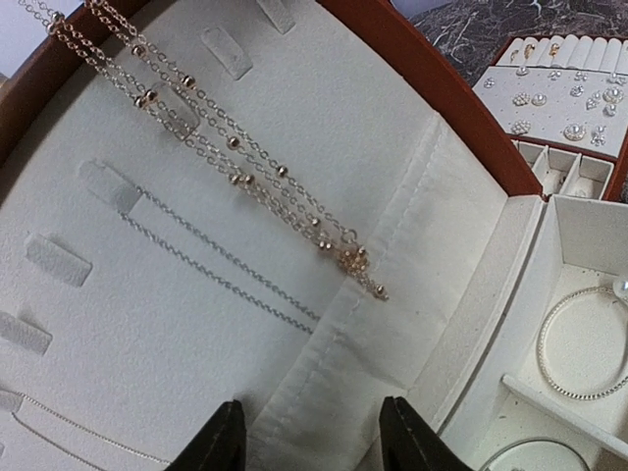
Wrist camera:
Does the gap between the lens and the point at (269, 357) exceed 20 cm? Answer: No.
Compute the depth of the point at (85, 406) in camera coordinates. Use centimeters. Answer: Approximately 7.8 cm.
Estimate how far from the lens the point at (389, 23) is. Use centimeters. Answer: The point at (389, 23) sits about 10.1 cm away.
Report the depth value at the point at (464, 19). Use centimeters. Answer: Approximately 40.1 cm.
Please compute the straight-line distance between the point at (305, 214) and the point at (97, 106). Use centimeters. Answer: ~7.1 cm
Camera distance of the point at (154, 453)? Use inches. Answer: Estimated at 3.3 in.
